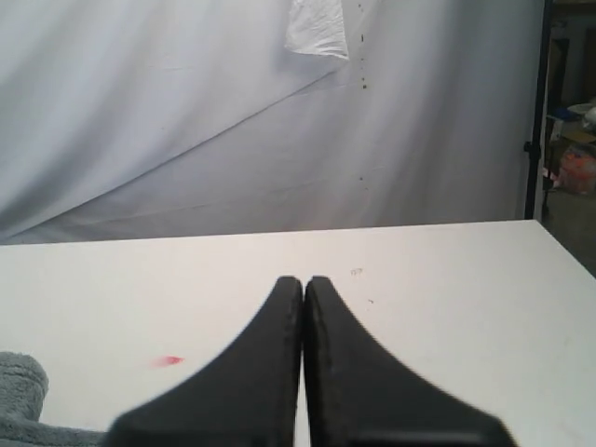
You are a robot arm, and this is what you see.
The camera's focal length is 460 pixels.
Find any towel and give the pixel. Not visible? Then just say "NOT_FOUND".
19,396

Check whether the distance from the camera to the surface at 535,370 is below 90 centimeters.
yes

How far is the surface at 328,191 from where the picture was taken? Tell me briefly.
About 125.6 centimeters.

